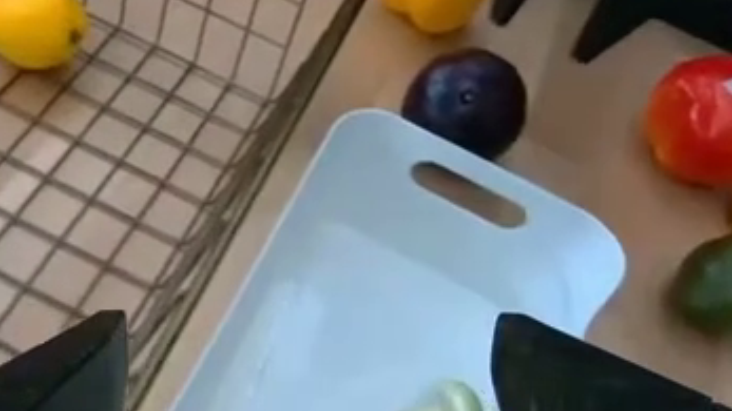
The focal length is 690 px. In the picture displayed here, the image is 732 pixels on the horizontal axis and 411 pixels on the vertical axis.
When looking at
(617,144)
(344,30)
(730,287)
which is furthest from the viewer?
(617,144)

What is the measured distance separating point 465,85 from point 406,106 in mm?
37

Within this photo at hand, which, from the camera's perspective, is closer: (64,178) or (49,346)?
(49,346)

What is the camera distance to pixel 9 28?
12.72 inches

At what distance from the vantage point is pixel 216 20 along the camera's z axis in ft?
1.408

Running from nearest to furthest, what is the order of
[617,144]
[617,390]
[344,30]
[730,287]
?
1. [617,390]
2. [344,30]
3. [730,287]
4. [617,144]

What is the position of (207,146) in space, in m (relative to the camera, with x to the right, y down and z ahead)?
(-0.088, -0.033, 0.371)

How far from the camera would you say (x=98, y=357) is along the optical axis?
85 millimetres

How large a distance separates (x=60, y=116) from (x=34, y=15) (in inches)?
2.12

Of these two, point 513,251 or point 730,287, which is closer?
point 513,251

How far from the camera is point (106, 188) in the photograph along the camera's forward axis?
1.096 ft

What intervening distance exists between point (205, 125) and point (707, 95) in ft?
0.992

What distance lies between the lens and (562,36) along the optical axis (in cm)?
53.5

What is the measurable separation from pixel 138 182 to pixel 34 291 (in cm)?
7.9

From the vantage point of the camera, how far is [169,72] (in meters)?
0.391

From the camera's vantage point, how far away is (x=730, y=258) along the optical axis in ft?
1.297

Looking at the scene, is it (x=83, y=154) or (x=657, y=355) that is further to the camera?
(x=657, y=355)

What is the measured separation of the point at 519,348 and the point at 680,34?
556mm

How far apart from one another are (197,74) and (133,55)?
0.039 metres

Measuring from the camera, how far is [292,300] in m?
0.332

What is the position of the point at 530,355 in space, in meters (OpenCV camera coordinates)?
(0.022, 0.021, 0.098)

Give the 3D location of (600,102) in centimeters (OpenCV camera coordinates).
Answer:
(15.8, -7.1, 50.5)

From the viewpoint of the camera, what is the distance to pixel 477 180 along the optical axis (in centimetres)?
31.9
